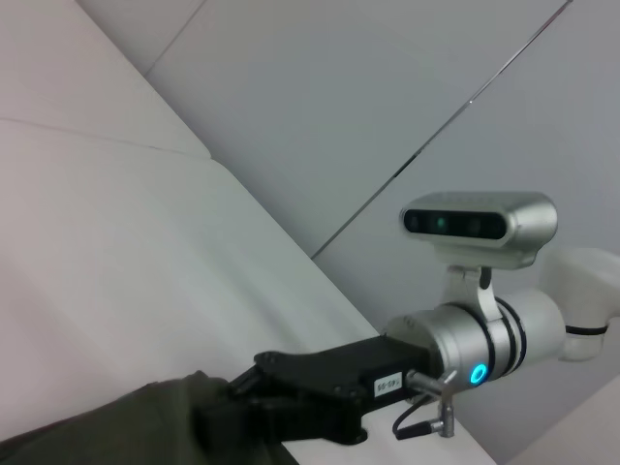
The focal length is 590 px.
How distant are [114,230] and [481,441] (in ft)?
1.902

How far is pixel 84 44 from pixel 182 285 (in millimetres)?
481

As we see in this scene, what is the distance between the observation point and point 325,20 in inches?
33.38

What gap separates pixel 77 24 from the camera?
85.5 centimetres

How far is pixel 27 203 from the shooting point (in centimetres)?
42.4

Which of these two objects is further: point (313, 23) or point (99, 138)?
point (313, 23)

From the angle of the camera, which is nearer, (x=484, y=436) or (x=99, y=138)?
(x=99, y=138)

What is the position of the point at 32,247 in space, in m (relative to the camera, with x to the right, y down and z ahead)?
(-0.177, 0.007, 0.389)

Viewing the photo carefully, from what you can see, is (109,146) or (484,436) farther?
(484,436)

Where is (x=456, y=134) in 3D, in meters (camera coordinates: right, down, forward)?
(0.209, -0.141, 0.808)

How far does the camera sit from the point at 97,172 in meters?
0.545

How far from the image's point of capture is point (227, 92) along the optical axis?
902 mm

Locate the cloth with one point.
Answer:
(116, 430)

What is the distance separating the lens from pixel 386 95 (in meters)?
0.833

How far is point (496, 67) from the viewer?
0.785m

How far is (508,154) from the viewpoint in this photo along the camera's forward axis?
31.09 inches

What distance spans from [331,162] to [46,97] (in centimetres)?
40.4

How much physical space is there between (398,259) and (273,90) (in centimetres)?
31.1
